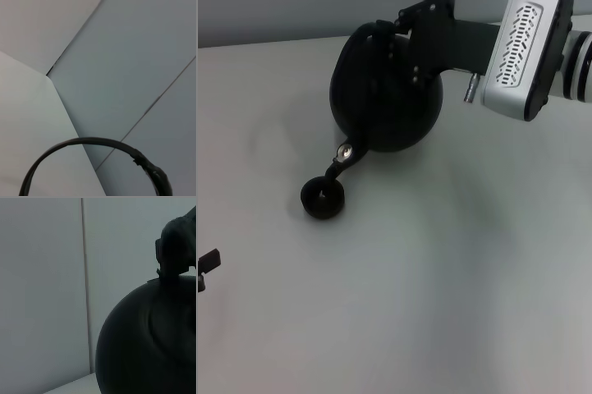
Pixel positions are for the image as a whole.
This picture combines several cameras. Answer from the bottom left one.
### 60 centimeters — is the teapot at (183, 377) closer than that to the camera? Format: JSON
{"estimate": true}

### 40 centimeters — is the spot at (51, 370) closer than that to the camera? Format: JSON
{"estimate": false}

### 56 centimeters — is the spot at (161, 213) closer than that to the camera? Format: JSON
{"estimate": false}

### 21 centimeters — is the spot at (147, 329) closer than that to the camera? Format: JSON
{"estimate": false}

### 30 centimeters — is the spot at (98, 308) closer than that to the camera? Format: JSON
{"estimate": false}

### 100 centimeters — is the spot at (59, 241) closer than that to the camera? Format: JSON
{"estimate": true}

